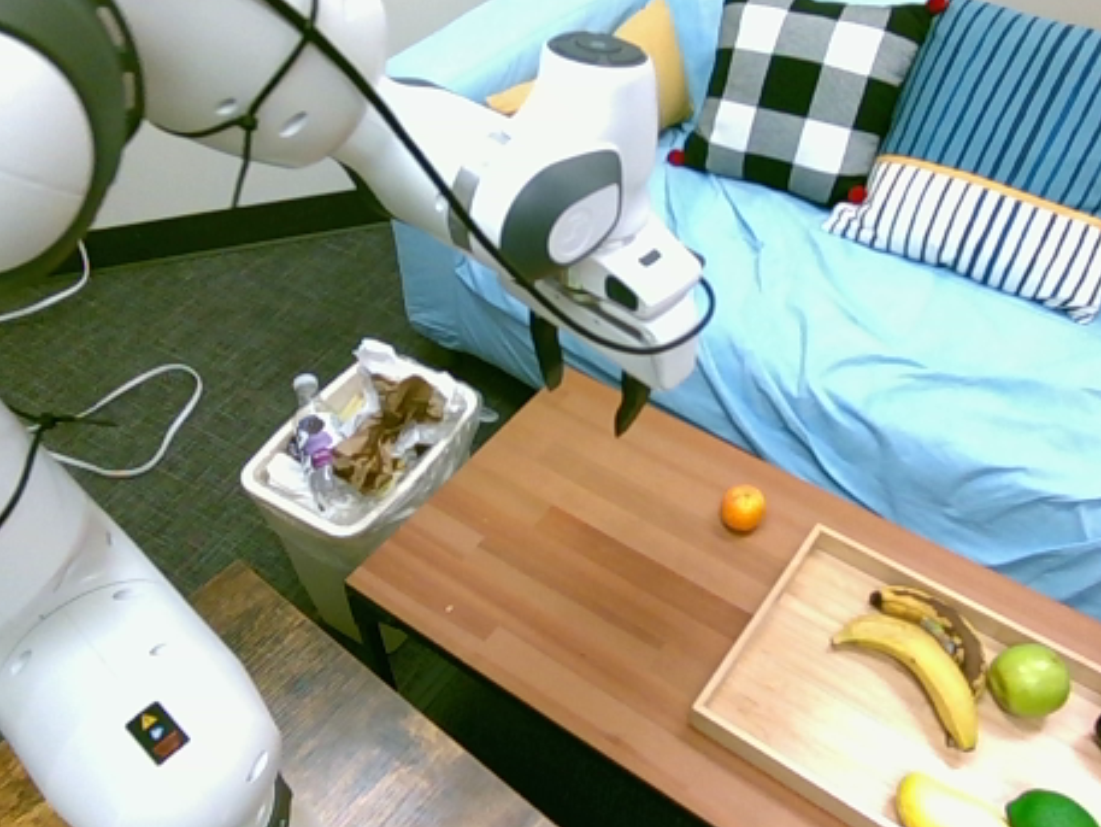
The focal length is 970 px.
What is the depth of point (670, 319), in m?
0.742
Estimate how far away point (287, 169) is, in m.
0.432
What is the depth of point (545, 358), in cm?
90.3
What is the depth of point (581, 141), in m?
0.629
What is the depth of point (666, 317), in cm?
74.0
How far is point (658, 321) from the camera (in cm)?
73.7
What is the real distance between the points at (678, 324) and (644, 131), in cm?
15.0
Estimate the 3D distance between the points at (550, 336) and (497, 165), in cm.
27.2
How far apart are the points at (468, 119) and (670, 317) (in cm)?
21.2
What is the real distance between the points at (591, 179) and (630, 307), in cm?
13.3
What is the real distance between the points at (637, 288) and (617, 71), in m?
0.157
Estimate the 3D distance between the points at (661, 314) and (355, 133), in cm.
35.2
